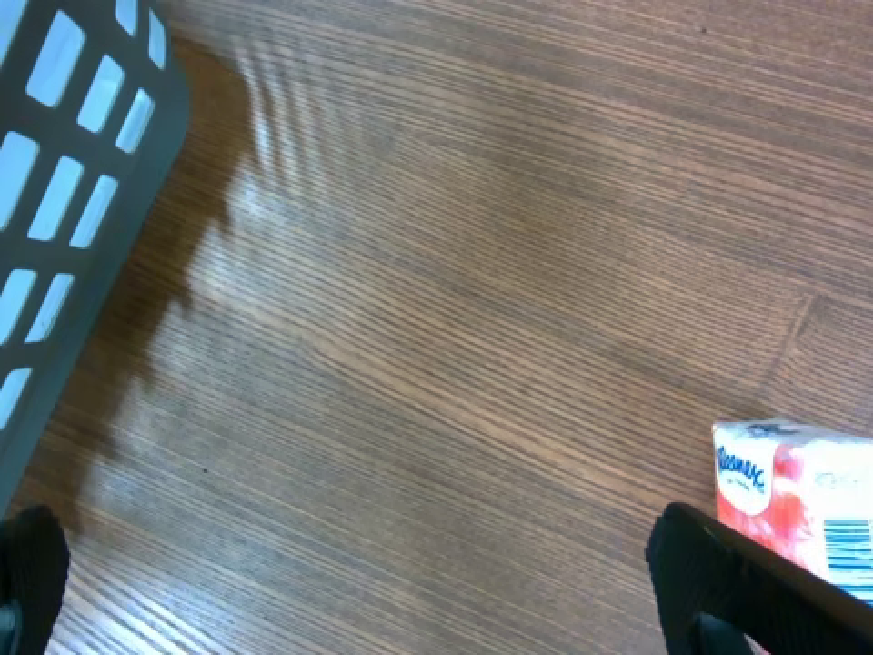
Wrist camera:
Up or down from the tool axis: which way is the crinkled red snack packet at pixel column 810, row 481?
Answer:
down
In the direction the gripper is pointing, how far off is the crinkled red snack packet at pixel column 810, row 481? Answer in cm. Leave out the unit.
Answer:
5.7
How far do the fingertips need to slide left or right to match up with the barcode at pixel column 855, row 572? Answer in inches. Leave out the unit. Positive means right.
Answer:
5.3
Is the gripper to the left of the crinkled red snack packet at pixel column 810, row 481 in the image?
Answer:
Yes
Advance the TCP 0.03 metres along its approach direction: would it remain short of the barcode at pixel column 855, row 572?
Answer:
Yes
